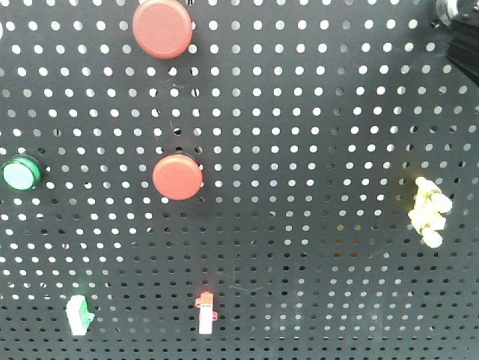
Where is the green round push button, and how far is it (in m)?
(19, 173), 0.294 m
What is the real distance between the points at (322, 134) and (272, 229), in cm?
9.9
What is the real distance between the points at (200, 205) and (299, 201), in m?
0.087
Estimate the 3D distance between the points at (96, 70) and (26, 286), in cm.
23.1
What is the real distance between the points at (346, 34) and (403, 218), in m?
0.172
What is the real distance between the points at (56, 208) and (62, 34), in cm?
14.8
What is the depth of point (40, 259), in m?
0.349
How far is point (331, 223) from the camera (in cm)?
33.6
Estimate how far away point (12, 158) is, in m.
0.302
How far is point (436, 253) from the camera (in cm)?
35.3
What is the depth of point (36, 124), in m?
0.291
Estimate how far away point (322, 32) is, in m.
0.266
